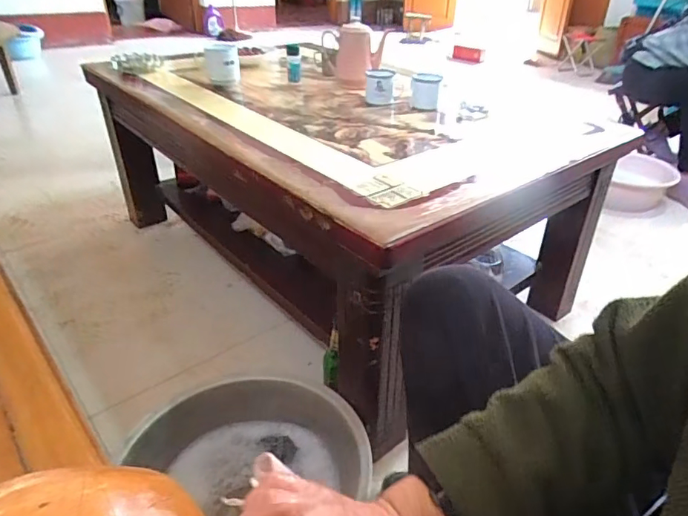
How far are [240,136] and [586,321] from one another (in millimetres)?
1059

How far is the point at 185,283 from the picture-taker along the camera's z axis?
1.49 metres

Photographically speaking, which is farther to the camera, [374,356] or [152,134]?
[152,134]

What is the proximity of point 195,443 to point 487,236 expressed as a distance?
66.5cm

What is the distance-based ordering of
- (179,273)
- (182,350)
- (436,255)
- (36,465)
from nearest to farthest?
(36,465)
(436,255)
(182,350)
(179,273)

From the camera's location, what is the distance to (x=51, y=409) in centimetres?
63.0

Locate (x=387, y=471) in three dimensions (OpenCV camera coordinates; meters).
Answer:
(0.089, 0.425, 0.969)

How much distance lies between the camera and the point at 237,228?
1.46 meters

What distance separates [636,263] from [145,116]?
164.9 cm

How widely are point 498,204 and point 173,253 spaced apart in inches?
45.88

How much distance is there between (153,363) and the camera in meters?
1.33

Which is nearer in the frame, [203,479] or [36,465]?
[36,465]

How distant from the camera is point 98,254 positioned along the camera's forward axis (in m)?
1.65

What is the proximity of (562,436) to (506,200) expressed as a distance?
518mm

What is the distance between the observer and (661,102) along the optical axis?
2.38 metres

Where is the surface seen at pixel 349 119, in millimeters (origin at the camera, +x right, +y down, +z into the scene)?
(16, -322, 1141)

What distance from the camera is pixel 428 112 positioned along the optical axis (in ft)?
3.92

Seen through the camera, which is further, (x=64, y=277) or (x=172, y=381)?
(x=64, y=277)

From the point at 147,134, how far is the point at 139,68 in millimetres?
243

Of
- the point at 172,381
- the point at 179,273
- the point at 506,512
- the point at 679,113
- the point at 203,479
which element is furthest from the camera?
the point at 679,113

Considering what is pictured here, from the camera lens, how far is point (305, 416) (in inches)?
38.39

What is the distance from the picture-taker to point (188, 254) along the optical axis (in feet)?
5.34

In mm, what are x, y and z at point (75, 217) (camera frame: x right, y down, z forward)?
(-941, -141, 1807)
